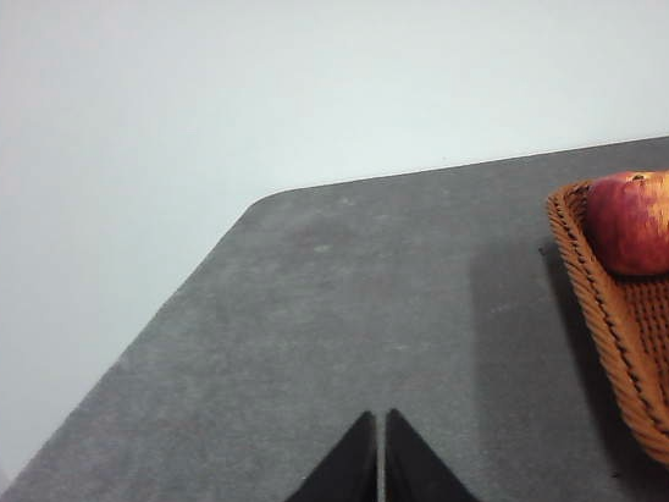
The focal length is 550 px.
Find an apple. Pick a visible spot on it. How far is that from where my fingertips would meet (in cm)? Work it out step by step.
Where the fingertips would meet: at (385, 427), depth ≈ 12.3 cm
Apple: at (642, 213), depth ≈ 35.1 cm
Forward = object depth - fingertip depth = 35.1 - 12.3 = 22.8 cm
Right of the fingertips ≈ 16.3 cm
Down from the fingertips ≈ -8.0 cm
Distance = √(forward² + right² + down²) = √(22.8² + 16.3² + (-8.0)²) = 29.1 cm
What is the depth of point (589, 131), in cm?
68.0
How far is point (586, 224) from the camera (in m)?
0.391
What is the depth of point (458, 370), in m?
0.350
